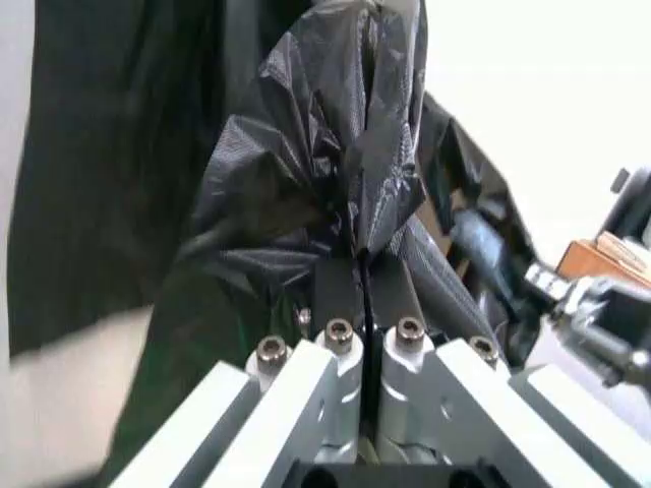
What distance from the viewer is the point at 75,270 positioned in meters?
0.343

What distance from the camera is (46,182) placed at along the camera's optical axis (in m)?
0.290

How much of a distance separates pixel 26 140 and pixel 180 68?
5.25 inches

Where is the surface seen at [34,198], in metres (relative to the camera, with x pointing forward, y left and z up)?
(0.291, 0.260, 0.033)

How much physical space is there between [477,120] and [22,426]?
0.875 meters

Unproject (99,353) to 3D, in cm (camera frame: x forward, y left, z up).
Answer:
(39.2, 27.0, -9.6)

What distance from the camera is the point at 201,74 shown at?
33.5 centimetres

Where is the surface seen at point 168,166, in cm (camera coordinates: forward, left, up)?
(34.8, 16.6, 6.5)

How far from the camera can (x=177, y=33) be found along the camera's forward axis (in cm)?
30.5

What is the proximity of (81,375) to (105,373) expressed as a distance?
1.02 inches

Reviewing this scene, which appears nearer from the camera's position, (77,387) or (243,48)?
(243,48)

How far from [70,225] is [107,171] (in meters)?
0.055

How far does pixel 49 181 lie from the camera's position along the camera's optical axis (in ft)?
0.956

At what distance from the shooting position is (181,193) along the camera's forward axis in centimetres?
36.6

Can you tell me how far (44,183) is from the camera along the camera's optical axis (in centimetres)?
29.0

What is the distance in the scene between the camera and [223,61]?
13.29 inches

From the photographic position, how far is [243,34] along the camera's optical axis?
0.335 m

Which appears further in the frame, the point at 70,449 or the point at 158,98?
the point at 70,449

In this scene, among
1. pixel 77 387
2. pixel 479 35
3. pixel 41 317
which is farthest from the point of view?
pixel 479 35

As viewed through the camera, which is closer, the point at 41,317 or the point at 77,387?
the point at 41,317

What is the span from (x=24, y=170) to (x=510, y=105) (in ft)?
2.688

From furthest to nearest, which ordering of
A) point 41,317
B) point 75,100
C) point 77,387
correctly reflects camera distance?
point 77,387, point 41,317, point 75,100
